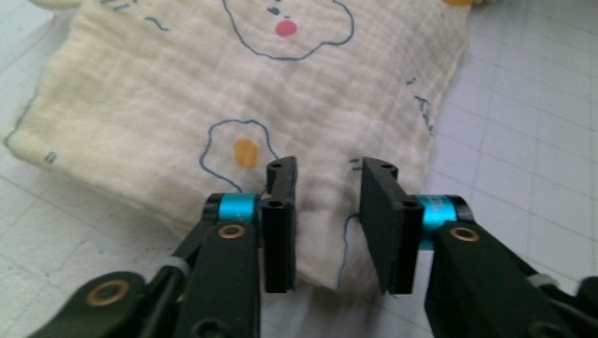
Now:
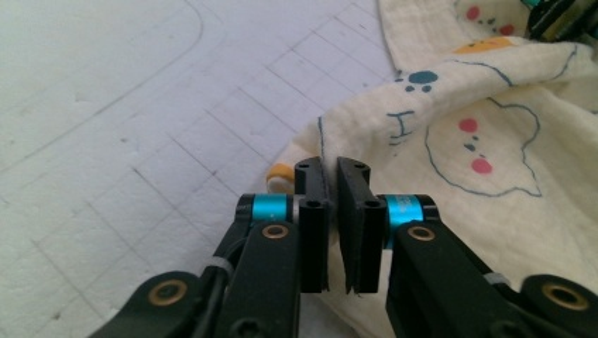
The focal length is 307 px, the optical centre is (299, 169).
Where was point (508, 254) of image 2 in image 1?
[404, 165]
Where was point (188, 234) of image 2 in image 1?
[58, 220]
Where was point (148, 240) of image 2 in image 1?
[11, 236]
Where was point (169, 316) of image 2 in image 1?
on the gripper
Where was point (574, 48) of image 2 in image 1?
out of view
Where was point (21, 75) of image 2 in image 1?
out of view
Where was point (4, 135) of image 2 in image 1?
out of view
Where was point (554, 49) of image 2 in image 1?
out of view
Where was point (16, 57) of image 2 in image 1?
out of view
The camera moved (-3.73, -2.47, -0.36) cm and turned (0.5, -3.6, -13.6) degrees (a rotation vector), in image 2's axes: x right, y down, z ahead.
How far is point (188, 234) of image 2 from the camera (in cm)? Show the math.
Same point in image 1: (58, 220)
Lens distortion: small
Without the rotation = (58, 220) rotated by (-0.5, 3.6, 13.6) degrees = (82, 167)
Disparity in x = 82 - 188 = -106 px
Pixels from centre = 82 - 299 = -217 px
Depth = (focal length * move right - pixels from centre * move ahead) / disparity = (307 * (-3.73) - (-217) * (-0.36)) / (-106) = (-1145.11 - 78.12) / (-106) = -1223.23 / (-106) = 11.5 cm
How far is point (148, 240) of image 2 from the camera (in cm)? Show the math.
Same point in image 1: (11, 236)
Lens distortion: small
Without the rotation = (11, 236) rotated by (-0.5, 3.6, 13.6) degrees = (38, 171)
Disparity in x = 38 - 148 = -110 px
Pixels from centre = 38 - 299 = -261 px
Depth = (focal length * move right - pixels from centre * move ahead) / disparity = (307 * (-3.73) - (-261) * (-0.36)) / (-110) = (-1145.11 - 93.96) / (-110) = -1239.07 / (-110) = 11.3 cm
